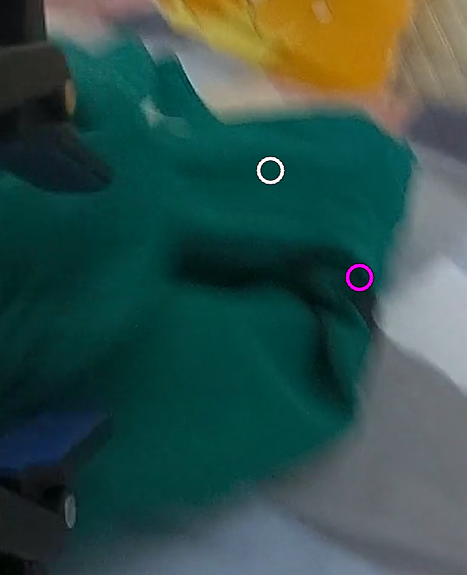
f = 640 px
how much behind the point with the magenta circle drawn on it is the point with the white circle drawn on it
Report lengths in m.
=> roughly 0.064 meters
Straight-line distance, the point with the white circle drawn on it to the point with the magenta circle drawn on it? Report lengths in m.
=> roughly 0.107 meters
